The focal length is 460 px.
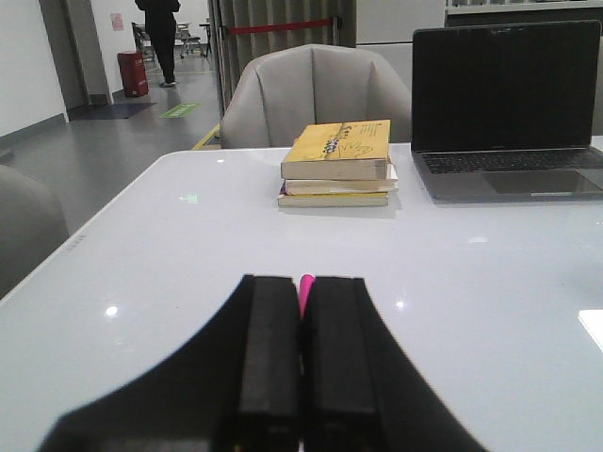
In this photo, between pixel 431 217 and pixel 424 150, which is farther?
pixel 424 150

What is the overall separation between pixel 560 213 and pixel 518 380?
0.32m

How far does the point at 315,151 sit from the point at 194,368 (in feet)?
1.98

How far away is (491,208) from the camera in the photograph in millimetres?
607

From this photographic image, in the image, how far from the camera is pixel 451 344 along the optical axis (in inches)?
14.87

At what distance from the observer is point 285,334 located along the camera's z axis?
90 millimetres

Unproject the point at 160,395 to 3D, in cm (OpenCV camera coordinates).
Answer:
(-2.1, 2.8, 6.9)

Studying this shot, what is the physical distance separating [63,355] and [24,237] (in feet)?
1.31

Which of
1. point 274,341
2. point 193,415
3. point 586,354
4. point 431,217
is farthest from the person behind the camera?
point 431,217

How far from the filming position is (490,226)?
563 mm

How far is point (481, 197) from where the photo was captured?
2.055 ft

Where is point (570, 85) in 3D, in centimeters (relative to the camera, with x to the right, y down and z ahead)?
(44.5, -19.9, 77.4)

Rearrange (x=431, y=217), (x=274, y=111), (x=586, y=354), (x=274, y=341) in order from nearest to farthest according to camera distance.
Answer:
(x=274, y=341), (x=586, y=354), (x=431, y=217), (x=274, y=111)

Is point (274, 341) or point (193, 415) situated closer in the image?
point (193, 415)

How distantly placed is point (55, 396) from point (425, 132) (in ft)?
2.19

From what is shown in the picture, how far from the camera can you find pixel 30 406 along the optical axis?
13.40 inches

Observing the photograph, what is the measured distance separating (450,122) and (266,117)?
503mm

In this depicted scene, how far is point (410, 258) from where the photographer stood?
0.51 m

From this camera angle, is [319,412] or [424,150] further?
[424,150]

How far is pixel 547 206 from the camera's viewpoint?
1.979 feet

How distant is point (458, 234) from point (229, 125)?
0.67 m

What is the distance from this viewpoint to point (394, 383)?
77mm

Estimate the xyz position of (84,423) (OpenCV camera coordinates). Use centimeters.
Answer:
(-2.9, 2.9, 6.1)
